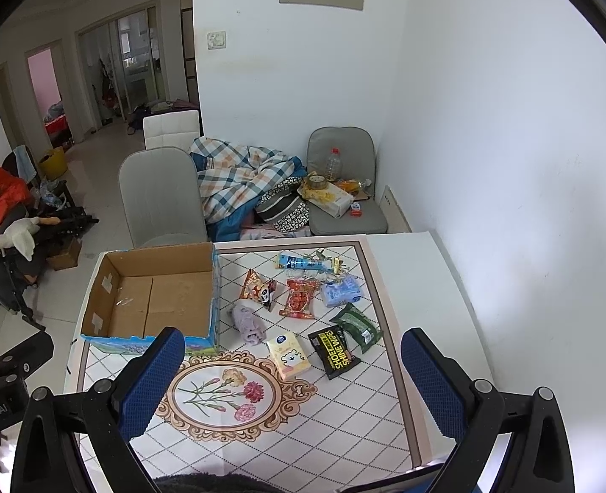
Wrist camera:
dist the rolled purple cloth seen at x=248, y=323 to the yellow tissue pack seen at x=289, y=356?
Roughly 14.3 cm.

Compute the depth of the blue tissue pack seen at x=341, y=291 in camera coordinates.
Roughly 65.3 cm.

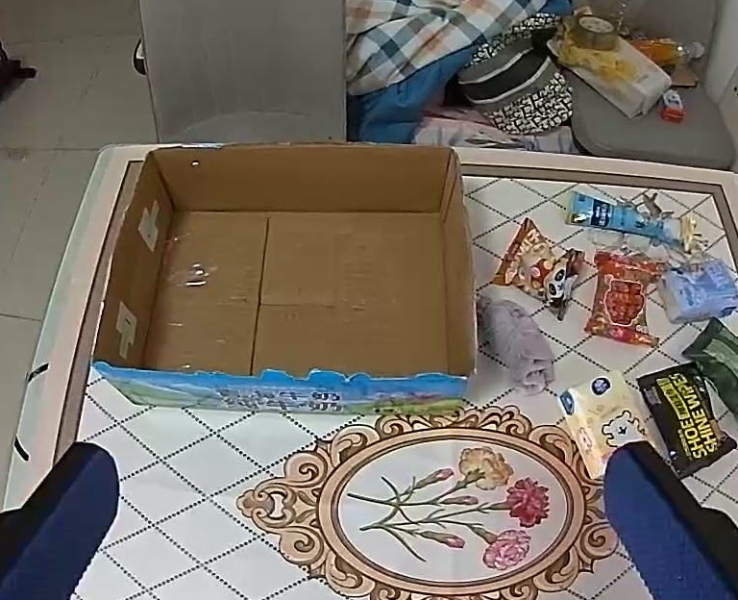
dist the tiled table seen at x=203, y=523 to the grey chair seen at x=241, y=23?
Roughly 85.1 cm.

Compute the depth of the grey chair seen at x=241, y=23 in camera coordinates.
Roughly 97.6 cm.

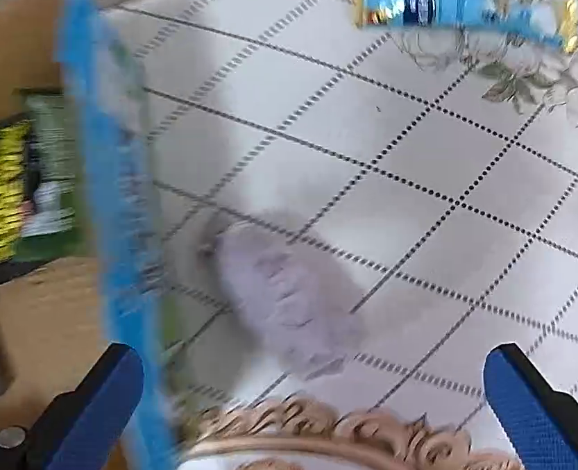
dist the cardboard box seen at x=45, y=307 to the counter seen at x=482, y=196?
Roughly 29.6 cm.

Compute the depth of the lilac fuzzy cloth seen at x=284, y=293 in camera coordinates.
Roughly 25.4 cm.

